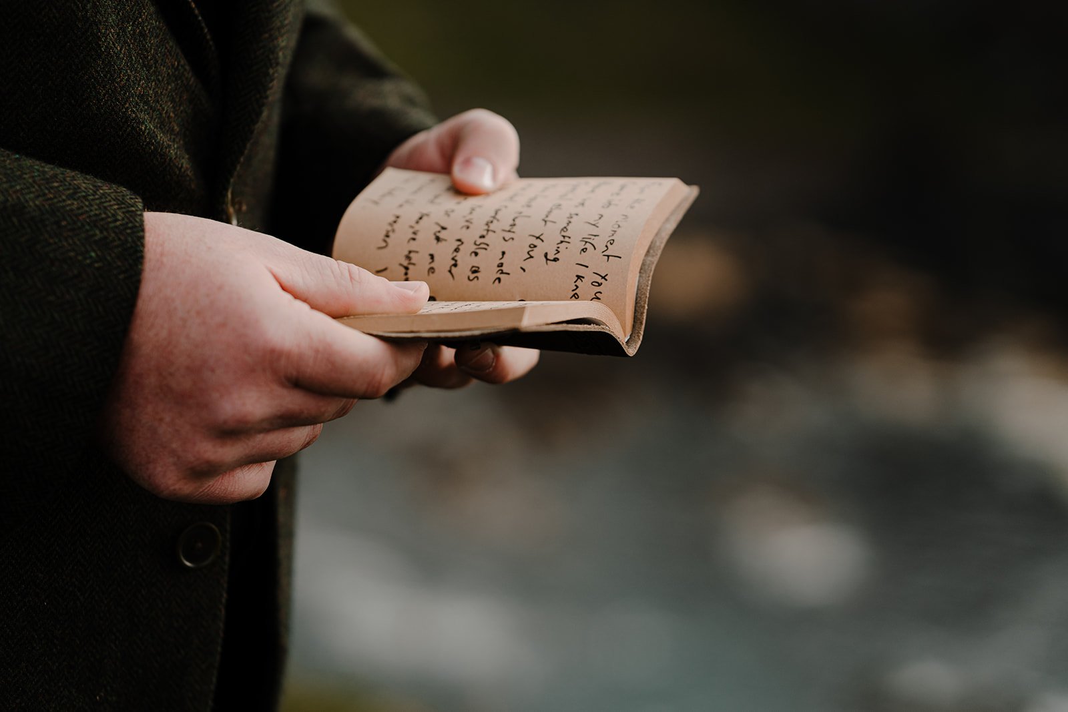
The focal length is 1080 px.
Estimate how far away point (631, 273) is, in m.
0.407
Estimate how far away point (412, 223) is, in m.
0.445
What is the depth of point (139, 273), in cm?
33.3
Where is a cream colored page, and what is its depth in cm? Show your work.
Position in the image: (504, 236)
Opposite edges: (338, 233), (635, 239)
Span in the image = √((635 - 338)² + (239 - 233)²) = 297 px
Physical span ≈ 12.0 cm
Depth = focal length · physical span / span in the image = 1080 · 12.0 / 297 = 43.6 cm
